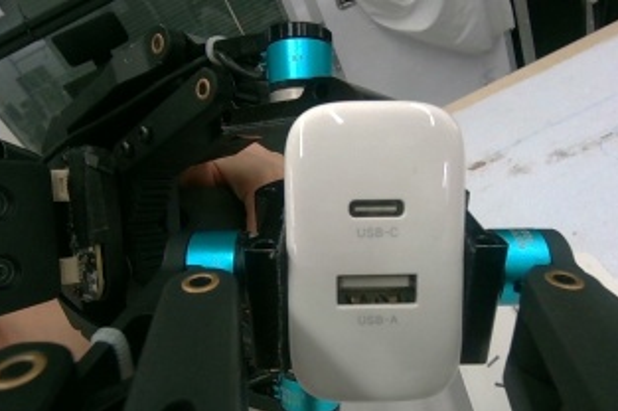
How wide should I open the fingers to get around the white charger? 3.5 cm
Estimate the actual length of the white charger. 5.9 cm
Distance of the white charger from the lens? 8.2 cm
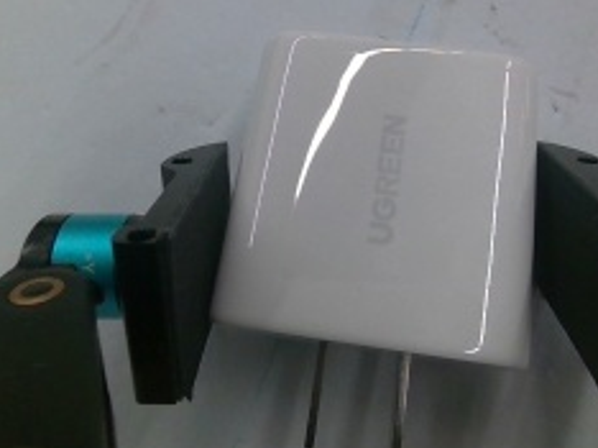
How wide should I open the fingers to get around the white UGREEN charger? 4.1 cm
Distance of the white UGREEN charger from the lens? 7.3 cm
